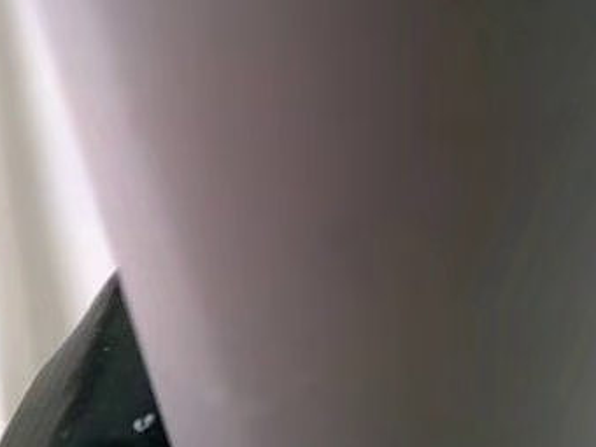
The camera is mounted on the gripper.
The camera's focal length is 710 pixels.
Q1. What's the distance from my viewpoint to the table leg at (x=423, y=151) in cm? Digits only.
A1. 5.0

Q2. Can you tell how far the spot at pixel (x=78, y=384) is from the camera in cm? Digits only.
A2. 6.5

Q3. Distance of the spot at pixel (x=260, y=167) from the lens in cm? Digits only.
A3. 5.3

